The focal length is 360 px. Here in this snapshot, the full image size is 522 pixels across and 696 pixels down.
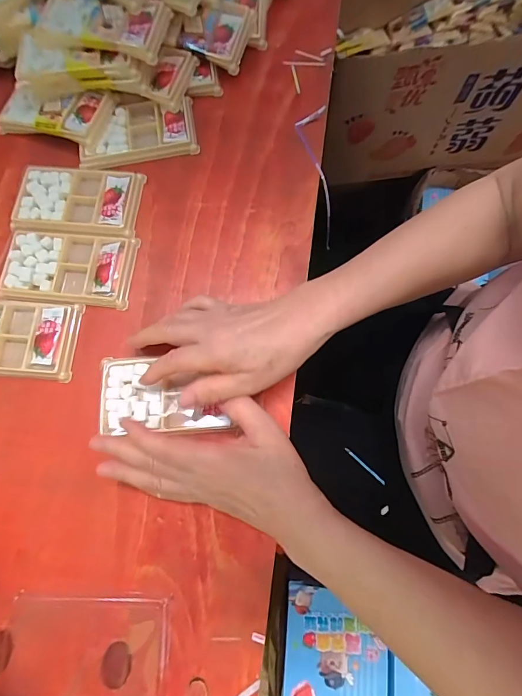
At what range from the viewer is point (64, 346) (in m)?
0.36

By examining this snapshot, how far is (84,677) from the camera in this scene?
30.7cm

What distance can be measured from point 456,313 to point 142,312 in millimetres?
327

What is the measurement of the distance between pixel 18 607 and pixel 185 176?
17.50 inches

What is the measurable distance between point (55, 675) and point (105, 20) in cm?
61.7

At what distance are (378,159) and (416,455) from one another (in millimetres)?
648

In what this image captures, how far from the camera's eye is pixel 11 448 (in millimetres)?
347

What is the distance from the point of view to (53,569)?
1.064ft

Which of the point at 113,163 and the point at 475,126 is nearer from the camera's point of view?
the point at 113,163

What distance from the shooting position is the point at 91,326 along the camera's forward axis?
37.1 centimetres

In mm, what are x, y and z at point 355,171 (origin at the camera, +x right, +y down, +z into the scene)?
(207, -390, 783)

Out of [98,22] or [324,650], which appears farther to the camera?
[324,650]

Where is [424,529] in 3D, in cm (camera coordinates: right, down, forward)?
(17.8, 19.7, 40.5)

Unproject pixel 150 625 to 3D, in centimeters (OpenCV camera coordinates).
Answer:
(-9.2, 23.0, 31.4)

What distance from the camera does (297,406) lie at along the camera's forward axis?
52.4 centimetres

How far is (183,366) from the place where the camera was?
299 mm

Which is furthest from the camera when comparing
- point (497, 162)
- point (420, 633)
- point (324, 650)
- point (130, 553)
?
point (497, 162)

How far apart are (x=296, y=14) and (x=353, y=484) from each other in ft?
1.95

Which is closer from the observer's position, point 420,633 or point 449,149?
point 420,633

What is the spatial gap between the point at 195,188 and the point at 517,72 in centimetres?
61.0

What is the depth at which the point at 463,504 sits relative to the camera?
293mm

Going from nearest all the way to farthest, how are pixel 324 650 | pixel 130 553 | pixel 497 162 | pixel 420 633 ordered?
pixel 420 633
pixel 130 553
pixel 324 650
pixel 497 162

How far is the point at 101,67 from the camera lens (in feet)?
1.24
